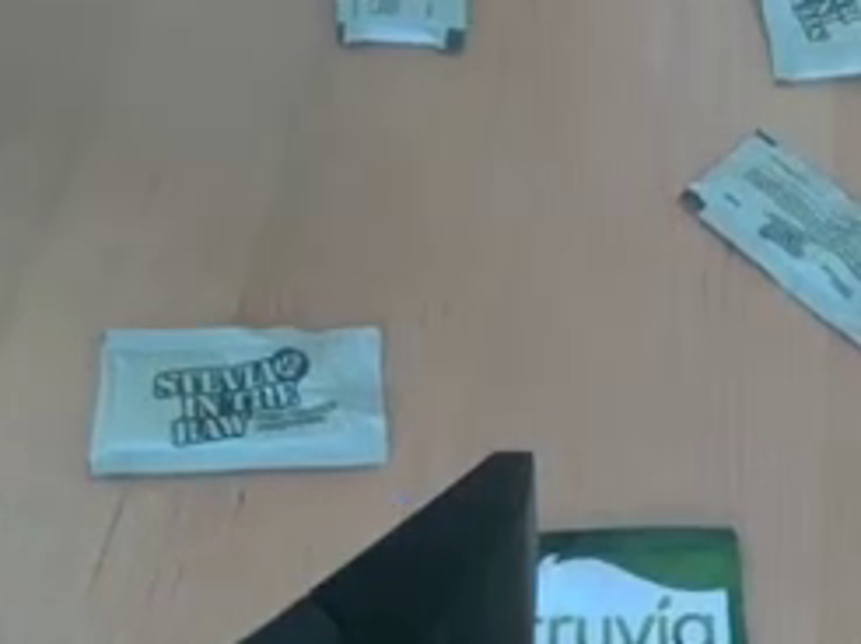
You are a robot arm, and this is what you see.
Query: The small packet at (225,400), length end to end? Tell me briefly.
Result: 62 mm or so.
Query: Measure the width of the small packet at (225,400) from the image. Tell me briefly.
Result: 33 mm
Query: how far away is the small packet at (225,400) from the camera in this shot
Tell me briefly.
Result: Close to 252 mm.
